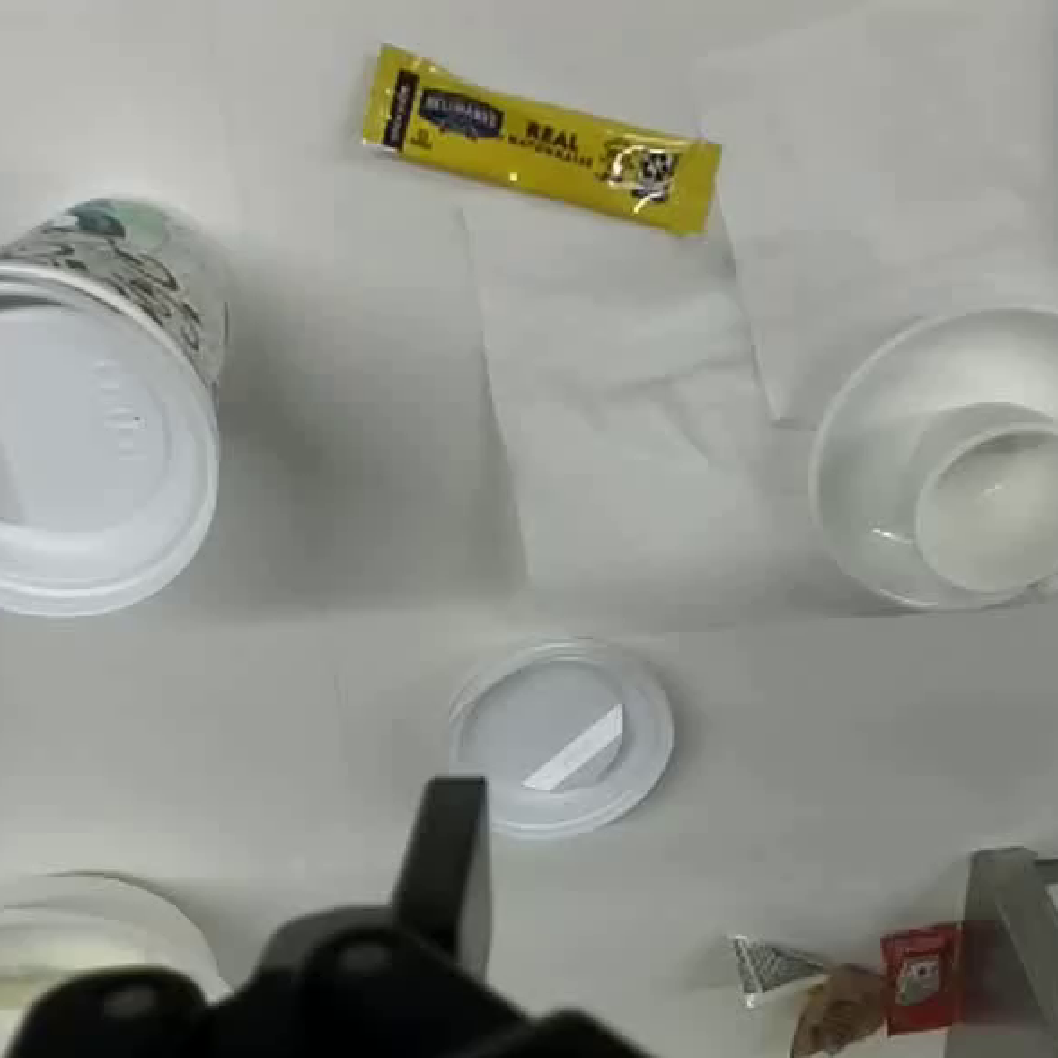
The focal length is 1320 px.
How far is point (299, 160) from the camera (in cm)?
40.6
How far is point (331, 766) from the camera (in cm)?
54.4
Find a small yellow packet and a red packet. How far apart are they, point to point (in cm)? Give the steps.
Small yellow packet: pixel (476, 132), depth ≈ 40.4 cm
Red packet: pixel (924, 954), depth ≈ 63.4 cm
Offset in the image plane ≈ 36.1 cm
Depth offset = 63.4 − 40.4 = 23.0 cm
Straight-line distance = √(offset in the image plane² + depth offset²) = √(36.1² + 23.0²) = 42.8 cm
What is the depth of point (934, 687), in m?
0.541
